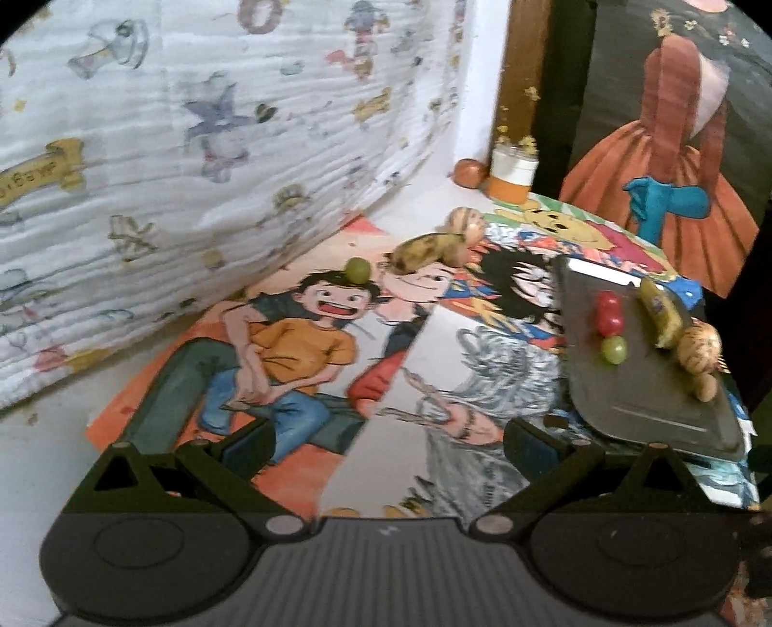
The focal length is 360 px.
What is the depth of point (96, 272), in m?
0.150
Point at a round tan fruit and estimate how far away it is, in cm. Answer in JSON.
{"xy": [466, 223], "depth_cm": 40.0}
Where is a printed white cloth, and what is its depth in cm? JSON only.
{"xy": [193, 145], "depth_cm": 17.0}
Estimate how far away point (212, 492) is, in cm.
6.8
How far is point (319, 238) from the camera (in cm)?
34.6
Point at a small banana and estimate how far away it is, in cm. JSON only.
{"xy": [659, 314], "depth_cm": 32.7}
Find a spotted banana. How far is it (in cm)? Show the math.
Pixel: (427, 253)
Opposite edges: (425, 234), (429, 264)
Apparent span = √((429 − 425)² + (264 − 234)²) = 30 px
Actual span ≈ 3.3 cm
Distance from the camera = focal length × actual span / apparent span = 360 × 3.3 / 30 = 39.6 cm
